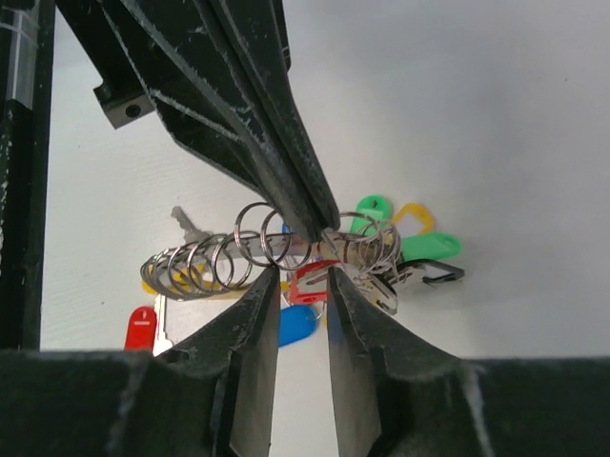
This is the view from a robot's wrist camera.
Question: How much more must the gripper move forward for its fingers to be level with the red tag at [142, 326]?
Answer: 0.047 metres

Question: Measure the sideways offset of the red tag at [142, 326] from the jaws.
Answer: left: 0.113 metres

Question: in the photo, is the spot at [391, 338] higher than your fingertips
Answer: no

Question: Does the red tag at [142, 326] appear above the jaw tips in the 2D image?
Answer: no

